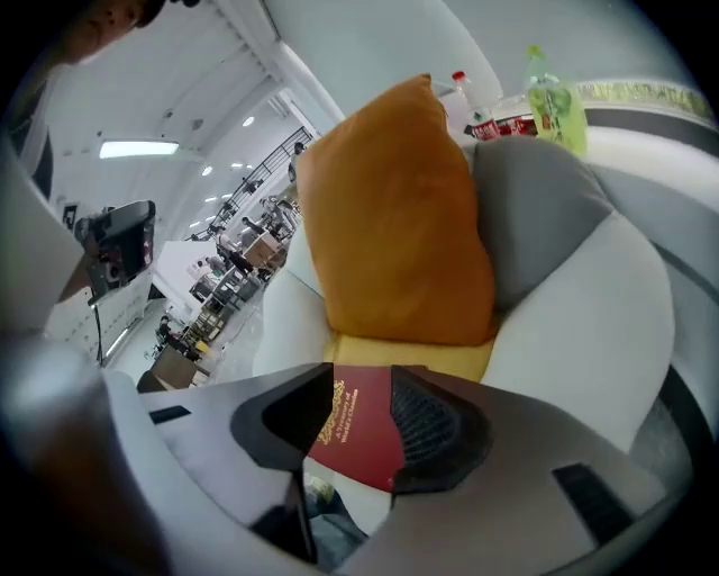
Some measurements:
Need depth of the spot at pixel (258,258) from the camera. In meters, please. Just the number.
3.08

Give me the direct distance from the spot at pixel (258,258) to the spot at pixel (270,267). In meters, please. Just the number.
0.29

Tell me the distance between the camera and the spot at pixel (270,267). In meters, please. Just the number.
3.22

